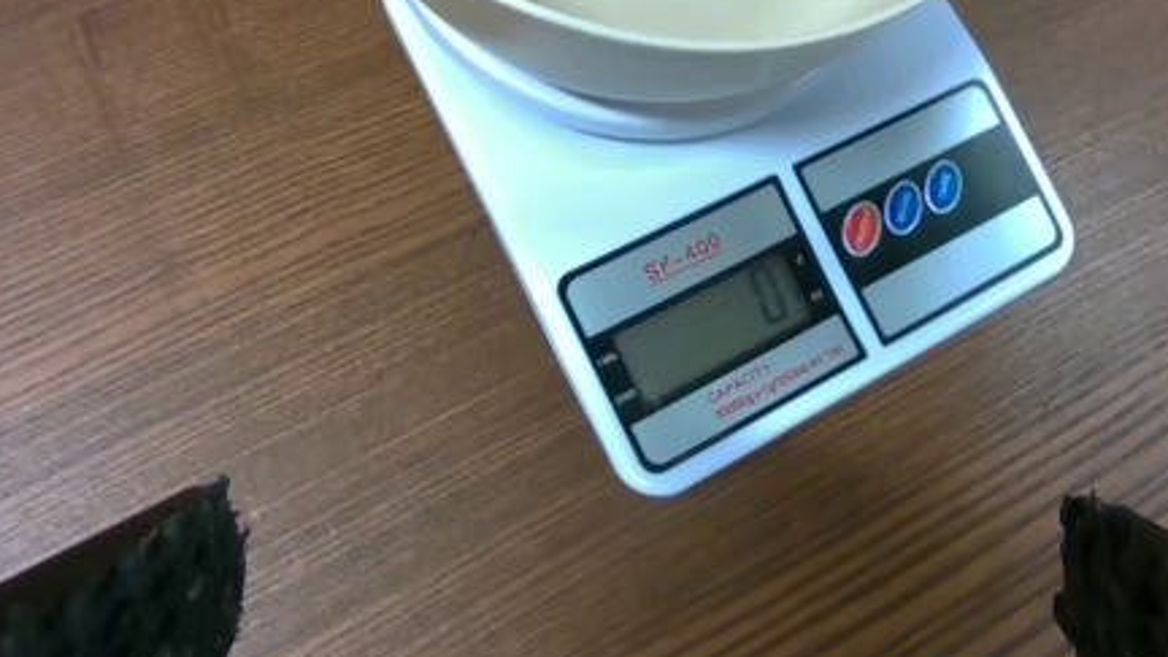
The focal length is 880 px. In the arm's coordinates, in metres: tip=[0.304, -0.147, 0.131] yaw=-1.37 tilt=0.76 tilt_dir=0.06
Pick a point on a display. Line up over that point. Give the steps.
Display: pixel (750, 309)
Spot straight below the gripper: (593, 517)
Gap right in the picture: about 0.038 m
Gap up in the picture: about 0.053 m
Picture right, in the arm's axes = (cos(yaw), sin(yaw)) = (cos(-1.37), sin(-1.37)) = (0.199, -0.980)
Picture up, in the arm's axes = (-sin(yaw), cos(yaw)) = (0.980, 0.199)
Move = gap right * picture right + gap up * picture up = 0.038 * (0.199, -0.980) + 0.053 * (0.980, 0.199) = (0.060, -0.027) m
New position = tip + move = (0.304, -0.147) + (0.060, -0.027) = (0.364, -0.174) m
Distance to move = sqrt(0.060^2 + (-0.027)^2) = 0.066 m
Lined up already (within 0.02 m)? 0.066 >= 0.02, so no
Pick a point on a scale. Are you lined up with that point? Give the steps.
Scale: pixel (761, 241)
Spot straight below the gripper: (593, 517)
Gap right in the picture: about 0.041 m
Gap up in the picture: about 0.071 m
Picture right, in the arm's axes = (cos(yaw), sin(yaw)) = (cos(-1.37), sin(-1.37)) = (0.199, -0.980)
Picture up, in the arm's axes = (-sin(yaw), cos(yaw)) = (0.980, 0.199)
Move = gap right * picture right + gap up * picture up = 0.041 * (0.199, -0.980) + 0.071 * (0.980, 0.199) = (0.078, -0.026) m
New position = tip + move = (0.304, -0.147) + (0.078, -0.026) = (0.382, -0.173) m
Distance to move = sqrt(0.078^2 + (-0.026)^2) = 0.082 m
Lined up (within 0.02 m)? 0.082 >= 0.02, so no
